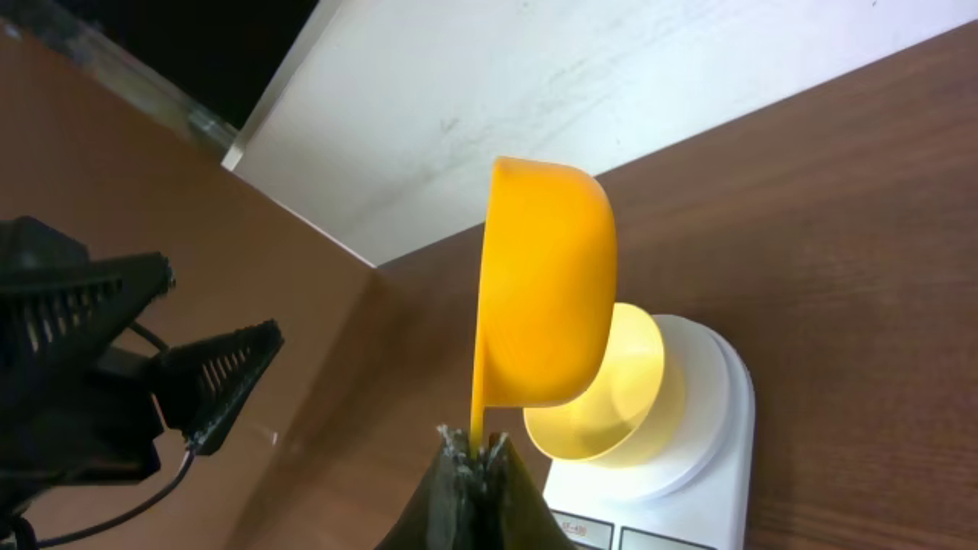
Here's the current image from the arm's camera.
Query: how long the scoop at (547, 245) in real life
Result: I make the scoop at (547, 245) about 0.055 m.
